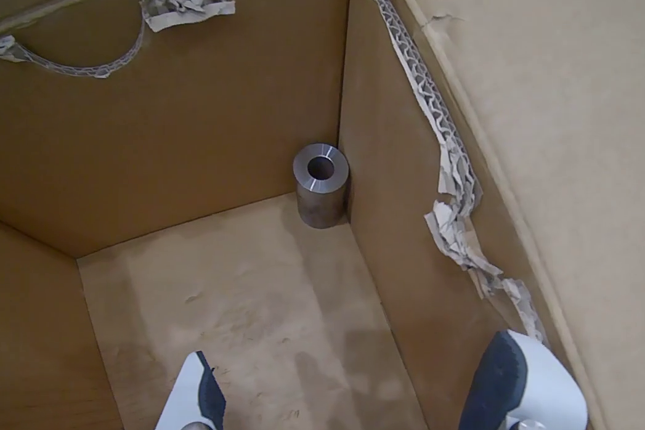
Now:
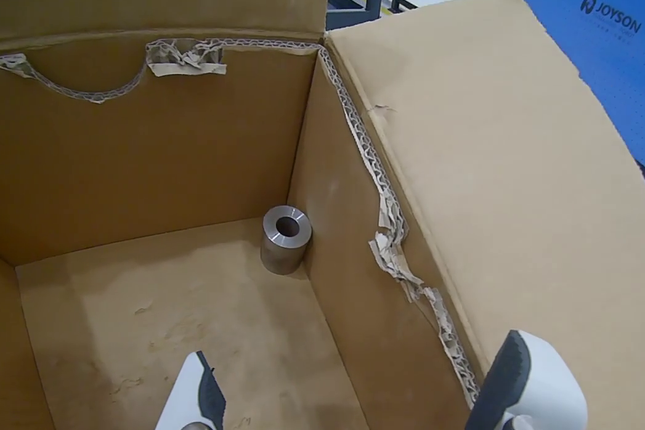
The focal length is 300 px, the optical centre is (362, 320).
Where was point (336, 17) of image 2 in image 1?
out of view
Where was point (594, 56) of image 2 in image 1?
out of view
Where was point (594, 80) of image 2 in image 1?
out of view
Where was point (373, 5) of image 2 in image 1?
out of view
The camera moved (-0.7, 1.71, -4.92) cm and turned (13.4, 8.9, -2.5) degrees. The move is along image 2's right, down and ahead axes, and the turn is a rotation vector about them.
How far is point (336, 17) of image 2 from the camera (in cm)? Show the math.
Same point in image 1: out of view, so can't triangulate
Estimated depth ≈ 45.5 cm
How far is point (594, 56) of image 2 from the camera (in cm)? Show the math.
Same point in image 1: out of view, so can't triangulate
Estimated depth ≈ 153.4 cm
